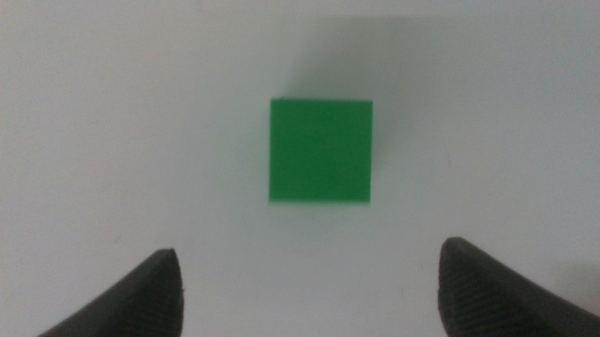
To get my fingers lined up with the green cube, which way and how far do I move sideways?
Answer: Right 0.6 centimeters.
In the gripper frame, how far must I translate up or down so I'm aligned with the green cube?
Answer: Up 2.0 centimeters.
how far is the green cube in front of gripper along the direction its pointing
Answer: 8.7 centimeters.
